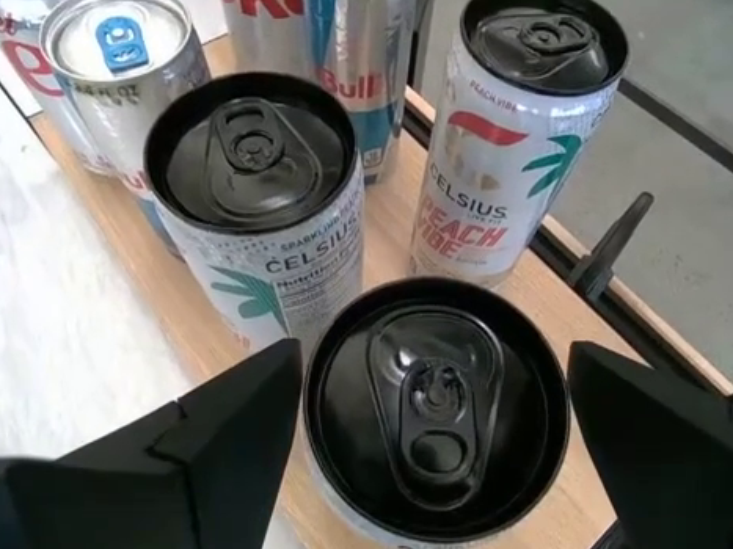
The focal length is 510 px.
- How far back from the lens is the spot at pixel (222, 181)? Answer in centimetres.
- About 13.0 cm from the camera.
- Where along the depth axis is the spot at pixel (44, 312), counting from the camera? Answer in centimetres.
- About 31.9 cm from the camera.
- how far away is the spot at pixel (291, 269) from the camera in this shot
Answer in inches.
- Somewhere near 5.4 in.
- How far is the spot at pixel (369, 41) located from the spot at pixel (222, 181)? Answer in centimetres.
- 13.3 cm
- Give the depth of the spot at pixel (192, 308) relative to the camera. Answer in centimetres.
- It's roughly 28.7 cm from the lens.
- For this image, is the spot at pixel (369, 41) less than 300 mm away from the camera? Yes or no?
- Yes.
